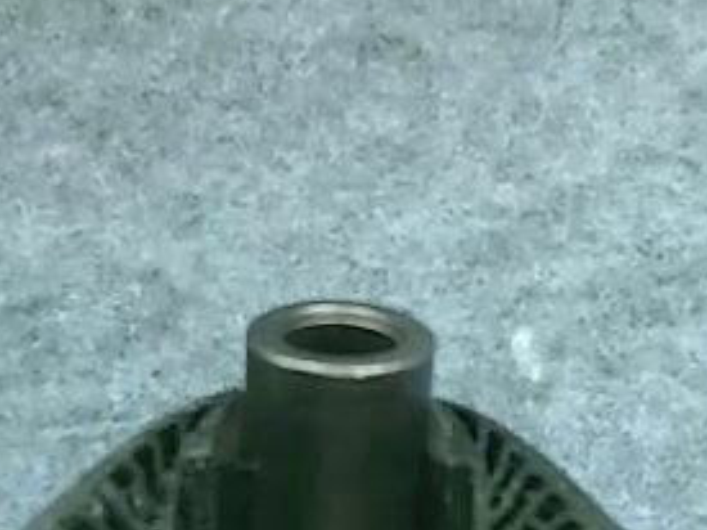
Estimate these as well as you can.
[request] Estimate the camera's range to the point at x=651, y=338.
[reply] Approximately 0.200m.
[request] What's the camera's distance to the point at x=368, y=479?
[reply] 0.115m from the camera.
[request] From where this photo was taken, how far away is the point at x=646, y=274?
[reply] Estimated at 0.202m.
[request] Looking at this photo, what's the depth of the point at x=32, y=147?
[reply] About 0.222m.
[request] What is the true 3D distance from the point at x=448, y=173 to the point at x=368, y=479?
[reply] Straight line: 0.104m.
